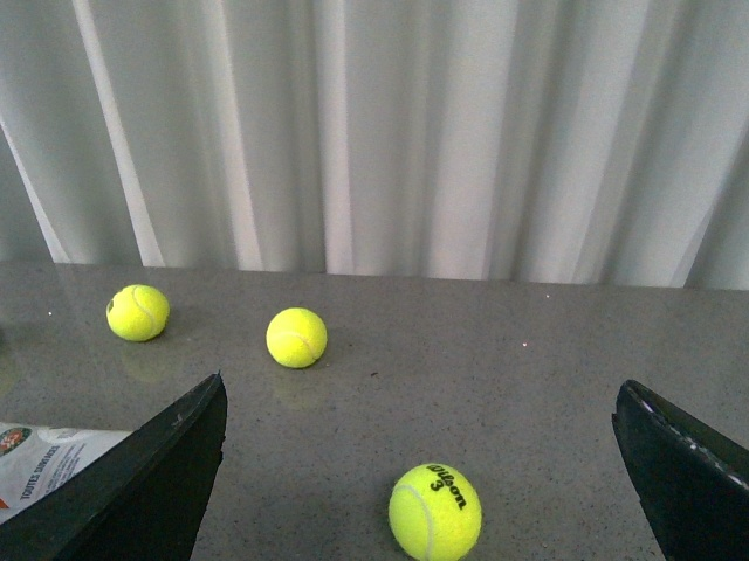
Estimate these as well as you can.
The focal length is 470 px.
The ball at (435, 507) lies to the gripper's right.
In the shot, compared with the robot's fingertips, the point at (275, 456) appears lower.
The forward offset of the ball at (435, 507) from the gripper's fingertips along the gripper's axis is 12.4 centimeters.
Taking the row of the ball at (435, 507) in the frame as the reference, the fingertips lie above it.
